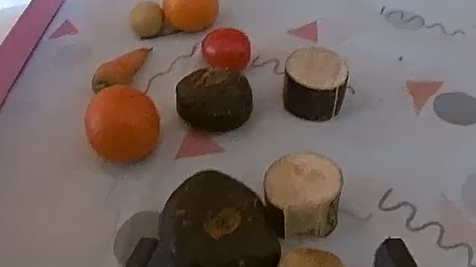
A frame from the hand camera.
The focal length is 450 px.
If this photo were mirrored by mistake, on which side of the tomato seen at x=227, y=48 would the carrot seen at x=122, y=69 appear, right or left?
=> right
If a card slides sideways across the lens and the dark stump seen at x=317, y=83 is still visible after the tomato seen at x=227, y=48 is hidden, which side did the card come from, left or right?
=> left
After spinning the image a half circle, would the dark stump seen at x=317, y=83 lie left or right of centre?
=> left
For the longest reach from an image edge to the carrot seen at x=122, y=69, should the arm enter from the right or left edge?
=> right
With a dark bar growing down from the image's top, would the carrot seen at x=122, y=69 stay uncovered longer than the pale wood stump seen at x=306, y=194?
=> no
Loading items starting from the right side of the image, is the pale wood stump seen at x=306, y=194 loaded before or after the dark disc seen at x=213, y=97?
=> before
